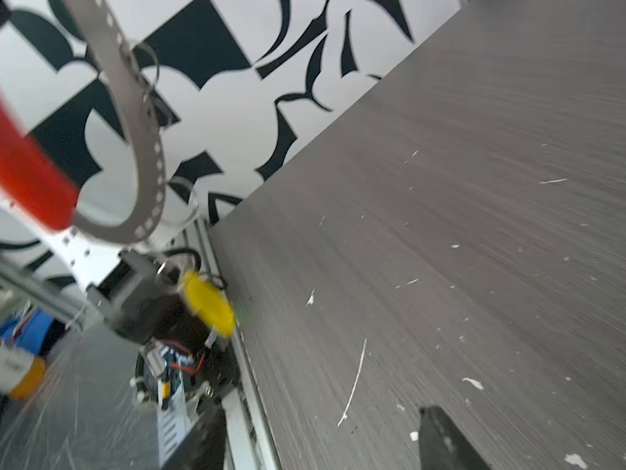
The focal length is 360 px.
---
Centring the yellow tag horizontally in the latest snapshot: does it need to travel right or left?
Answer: right
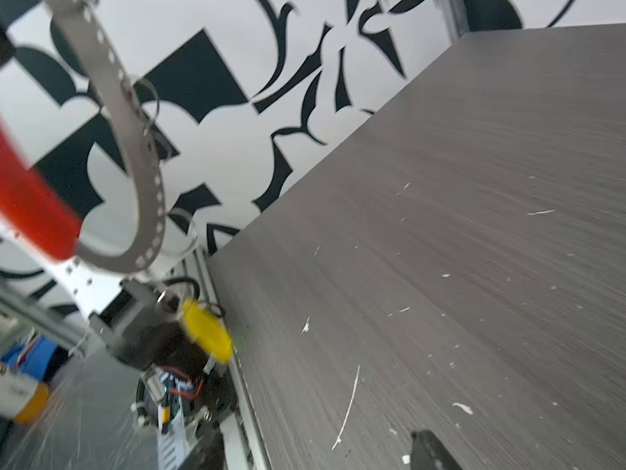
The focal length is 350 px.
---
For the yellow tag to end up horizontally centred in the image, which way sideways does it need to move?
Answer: right
